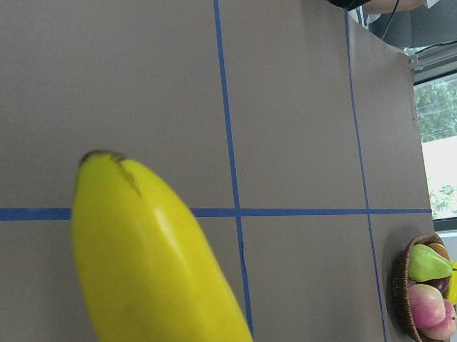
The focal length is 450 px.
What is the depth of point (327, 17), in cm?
83.2
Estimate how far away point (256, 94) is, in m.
0.625
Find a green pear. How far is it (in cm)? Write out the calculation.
Location: (426, 265)
Opposite edges: (408, 263), (450, 263)
Span in the image = 450 - 408 = 42 px
True span ~ 9.3 cm
Distance = focal length * true span / span in the image = 450 * 9.3 / 42 = 99.6 cm
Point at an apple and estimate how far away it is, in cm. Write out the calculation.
Location: (424, 297)
Opposite edges: (423, 284), (431, 326)
Span in the image = sqrt((431 - 423)**2 + (326 - 284)**2) = 43 px
True span ~ 8.6 cm
Distance = focal length * true span / span in the image = 450 * 8.6 / 43 = 90.0 cm
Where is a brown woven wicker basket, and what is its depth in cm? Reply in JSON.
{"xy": [401, 283], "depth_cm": 89.9}
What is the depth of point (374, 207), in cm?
87.8
